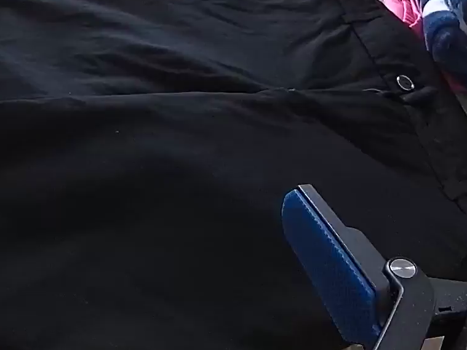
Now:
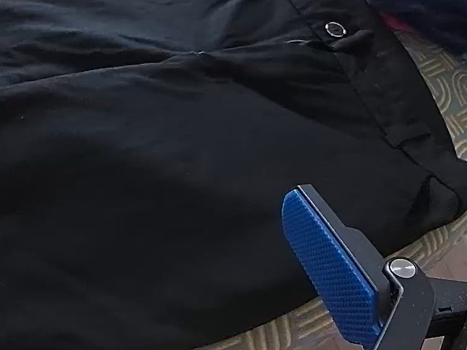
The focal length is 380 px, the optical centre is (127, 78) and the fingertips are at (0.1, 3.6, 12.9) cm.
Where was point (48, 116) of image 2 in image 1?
[139, 133]
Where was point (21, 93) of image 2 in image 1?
[114, 105]
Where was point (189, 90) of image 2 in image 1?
[280, 126]
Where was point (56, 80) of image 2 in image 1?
[150, 97]
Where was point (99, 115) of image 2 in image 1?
[194, 140]
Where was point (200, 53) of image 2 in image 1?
[290, 91]
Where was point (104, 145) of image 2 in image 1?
[194, 170]
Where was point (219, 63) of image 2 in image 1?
[307, 102]
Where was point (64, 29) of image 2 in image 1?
[149, 43]
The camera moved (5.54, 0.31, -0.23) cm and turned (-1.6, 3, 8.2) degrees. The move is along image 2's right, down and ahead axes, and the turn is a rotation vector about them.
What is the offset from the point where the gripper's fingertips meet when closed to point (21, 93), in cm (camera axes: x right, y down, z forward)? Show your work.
Match in image 1: (114, 105)
Lens distortion: small
Corrected for the turn = (114, 105) rotated by (1.6, -3, -8.2) degrees = (97, 97)
Parallax in x = 97 − 21 = 76 px
Pixels from centre = 97 − 127 = -30 px
Depth = (focal length × move right − pixels from centre × move ahead) ÷ parallax = (380 × 5.54 − (-30) × (-0.23)) ÷ 76 = (2105.2 − 6.9) ÷ 76 = 2098.3 ÷ 76 = 27.6 cm
Right of the camera ≈ -7.9 cm
Down from the camera ≈ 1.1 cm
From the fingertips = (right, down, depth) − fingertips = (-7.9, 1.1, 27.6) − (0.1, 3.6, 12.9) = (-8.0, -2.5, 14.7) cm
Between the fingers? no
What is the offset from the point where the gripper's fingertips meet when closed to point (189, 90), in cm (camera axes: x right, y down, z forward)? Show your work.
Match in image 1: (280, 126)
Lens distortion: too large to triangulate
Depth by eye ≈ 26.1 cm
Right of the camera = (x − centre x) × depth ÷ focal length = (189 − 127) × 26.1 ÷ 380 = 4.3 cm
Down from the camera = (y − centre y) × depth ÷ focal length = (90 − 78) × 26.1 ÷ 380 = 0.8 cm
From the fingertips = (right, down, depth) − fingertips = (4.3, 0.8, 26.1) − (0.1, 3.6, 12.9) = (4.2, -2.8, 13.2) cm
Between the fingers? no
